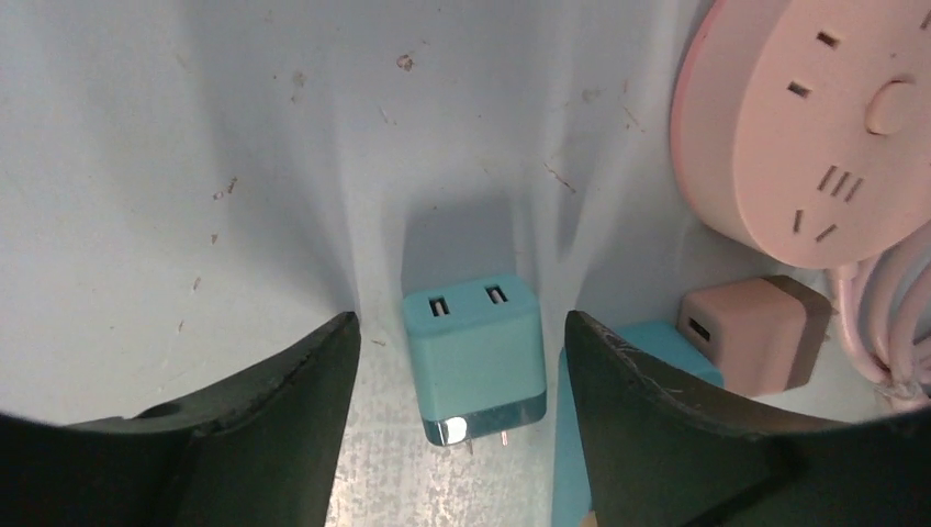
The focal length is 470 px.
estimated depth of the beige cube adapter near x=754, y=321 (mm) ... 165
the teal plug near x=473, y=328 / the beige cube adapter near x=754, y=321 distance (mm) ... 104
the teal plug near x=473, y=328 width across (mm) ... 39
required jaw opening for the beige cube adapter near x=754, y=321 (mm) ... 46
